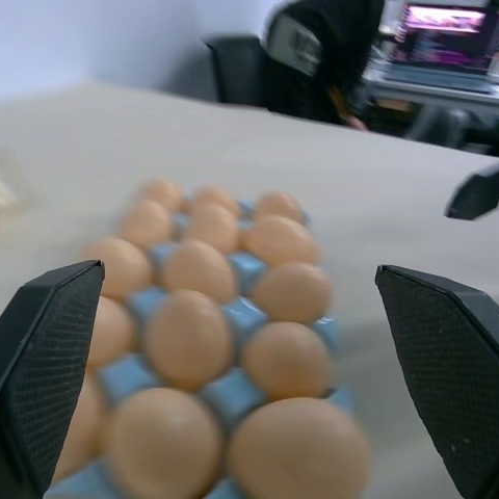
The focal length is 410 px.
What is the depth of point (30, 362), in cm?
6.4
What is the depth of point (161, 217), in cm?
27.4
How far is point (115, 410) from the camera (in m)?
0.147
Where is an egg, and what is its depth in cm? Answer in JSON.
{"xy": [165, 442], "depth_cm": 13.6}
